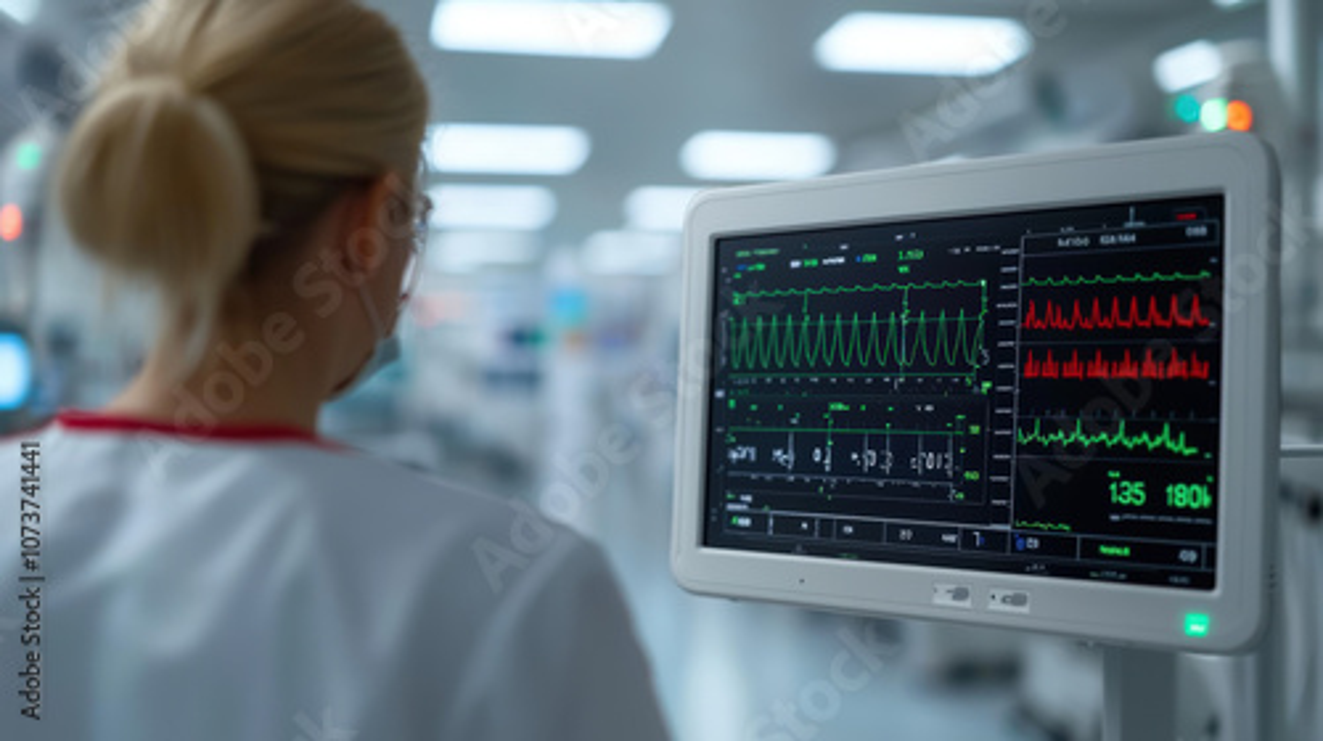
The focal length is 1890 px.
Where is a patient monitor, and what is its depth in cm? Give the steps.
Position in the image: (990, 395)
Edges: (683, 406), (1276, 385)
Size in pixels = √((1276 − 683)² + (406 − 385)²) = 593 px
Actual size ≈ 38.6 cm
Depth = focal length × actual size / size in pixels = 1890 × 38.6 / 593 = 123.0 cm
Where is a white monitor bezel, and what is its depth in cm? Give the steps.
Position in the image: (1012, 194)
Edges: (678, 416), (1276, 369)
Size in pixels = √((1276 − 678)² + (416 − 369)²) = 600 px
Actual size ≈ 37.4 cm
Depth = focal length × actual size / size in pixels = 1890 × 37.4 / 600 = 117.8 cm
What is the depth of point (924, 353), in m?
1.264
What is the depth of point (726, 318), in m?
1.367
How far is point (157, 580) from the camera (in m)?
1.017
